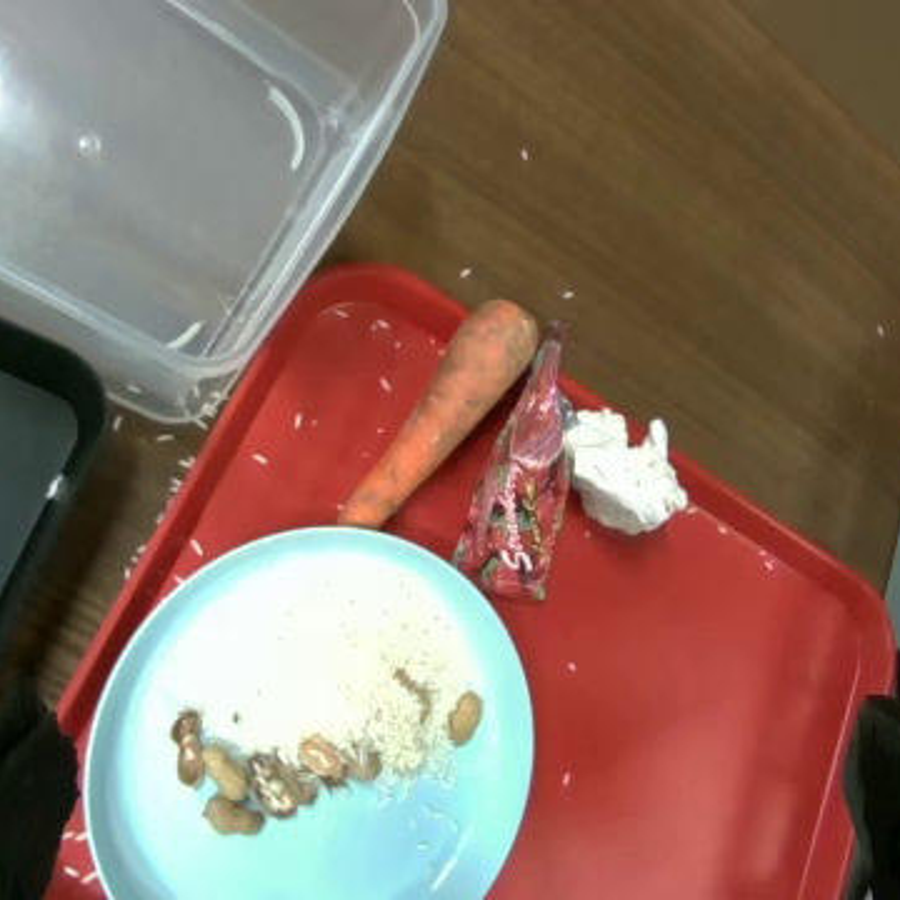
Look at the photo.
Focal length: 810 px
Input: how far to the pale blue plate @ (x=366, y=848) from the fingertips
Output: My estimate: 28.4 cm.
